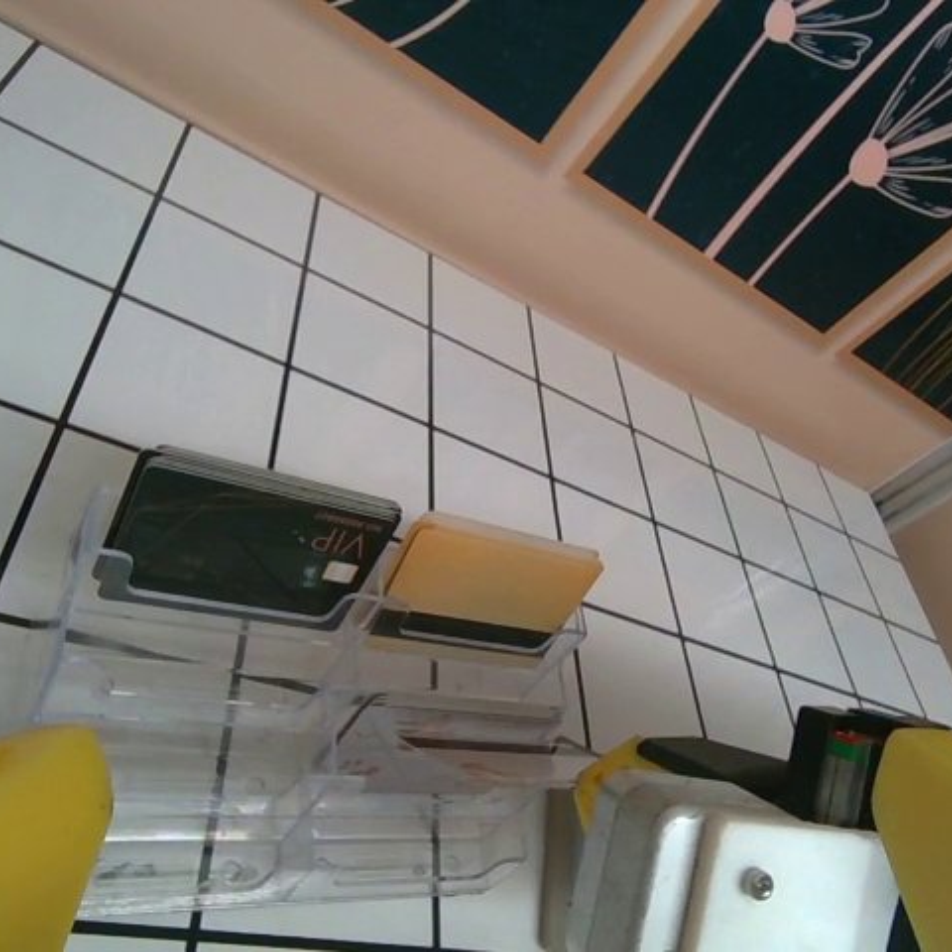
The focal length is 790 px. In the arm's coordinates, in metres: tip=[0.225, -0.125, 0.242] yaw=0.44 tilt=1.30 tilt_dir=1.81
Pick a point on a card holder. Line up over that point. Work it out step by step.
Card holder: pixel (248, 794)
Going straight down, the gripper lands: below the picture
Error right in the picture ≈ 0.048 m
Error up in the picture ≈ 0.085 m
Picture right, in the arm's axes = (cos(yaw), sin(yaw)) = (cos(0.44), sin(0.44)) = (0.905, 0.426)
Picture up, in the arm's axes = (-sin(yaw), cos(yaw)) = (-0.426, 0.905)
Move = error right · picture right + error up · picture up = 0.048 · (0.905, 0.426) + 0.085 · (-0.426, 0.905) = (0.007, 0.097) m
Goal = tip + move = (0.225, -0.125) + (0.007, 0.097) = (0.232, -0.028) m
Distance to move = √(0.007² + 0.097²) = 0.097 m
Lined up to begin with (within 0.02 m)? 0.097 ≥ 0.02, so no
